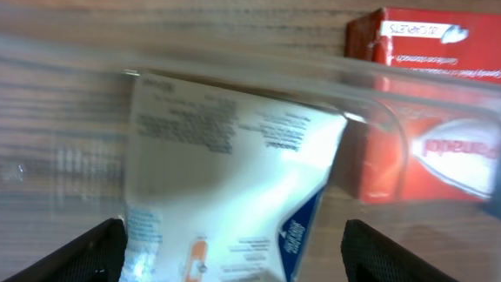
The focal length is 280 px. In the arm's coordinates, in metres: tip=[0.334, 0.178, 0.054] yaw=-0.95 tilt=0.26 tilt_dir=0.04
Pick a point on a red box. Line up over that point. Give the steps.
Red box: at (445, 43)
Where the gripper would land: (223, 209)
Gap right in the picture: about 0.098 m
Gap up in the picture: about 0.067 m
Picture right, in the arm's axes = (cos(yaw), sin(yaw)) = (cos(-0.95), sin(-0.95)) = (0.582, -0.813)
Picture up, in the arm's axes = (-sin(yaw), cos(yaw)) = (0.813, 0.582)
Move = gap right * picture right + gap up * picture up = 0.098 * (0.582, -0.813) + 0.067 * (0.813, 0.582) = (0.112, -0.041) m
New position = tip + move = (0.334, 0.178) + (0.112, -0.041) = (0.446, 0.137) m
Length of the move = sqrt(0.112^2 + (-0.041)^2) = 0.119 m
Lined up to begin with (within 0.02 m)? 0.119 >= 0.02, so no
